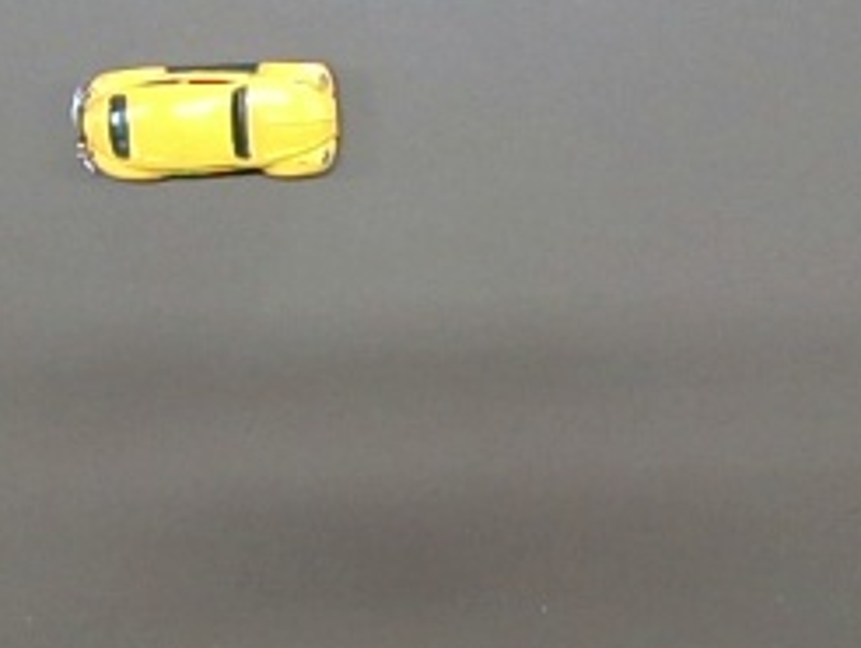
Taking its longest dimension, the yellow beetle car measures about 109 millimetres.
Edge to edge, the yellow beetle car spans 43 millimetres.
